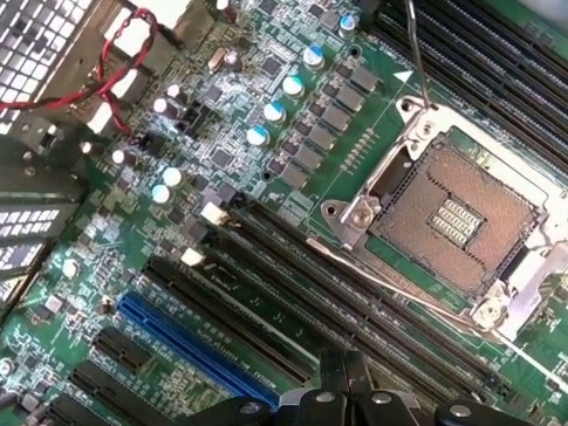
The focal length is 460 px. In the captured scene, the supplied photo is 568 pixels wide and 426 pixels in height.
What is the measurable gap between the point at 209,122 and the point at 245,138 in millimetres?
18

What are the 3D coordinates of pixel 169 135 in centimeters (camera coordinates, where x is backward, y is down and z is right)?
(-21.3, -3.5, -5.2)

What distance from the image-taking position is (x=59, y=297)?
219mm

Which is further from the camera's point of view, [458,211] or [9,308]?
[9,308]

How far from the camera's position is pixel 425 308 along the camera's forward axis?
0.661ft

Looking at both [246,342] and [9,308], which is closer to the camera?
[246,342]

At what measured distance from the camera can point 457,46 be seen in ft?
0.638

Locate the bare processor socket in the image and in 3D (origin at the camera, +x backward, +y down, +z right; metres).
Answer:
(454, 218), at (-0.198, 0.002, 0.075)

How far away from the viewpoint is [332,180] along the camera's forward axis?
0.672 feet

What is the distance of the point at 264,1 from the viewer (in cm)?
20.7

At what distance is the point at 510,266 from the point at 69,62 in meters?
0.198

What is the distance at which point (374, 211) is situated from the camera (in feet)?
0.655

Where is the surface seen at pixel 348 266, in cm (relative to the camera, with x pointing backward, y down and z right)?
(-20.0, 2.3, 2.8)

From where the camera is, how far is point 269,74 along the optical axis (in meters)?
0.207

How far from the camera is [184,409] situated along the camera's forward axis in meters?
0.215

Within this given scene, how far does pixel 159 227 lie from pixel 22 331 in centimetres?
8.5

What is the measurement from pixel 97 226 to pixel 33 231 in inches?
1.10
